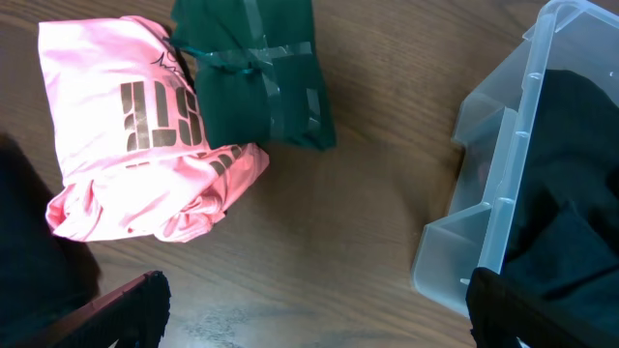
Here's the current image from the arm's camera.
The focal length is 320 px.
**To get the folded pink garment at (134,144) more centred, should the arm rotate the camera a bit right?**
no

**Which way should the container at (493,184) slide to get closer to the centre of the photo, left or right?**
left

**To turn away from the container at (493,184), should the wrist camera pan left or right?**
left

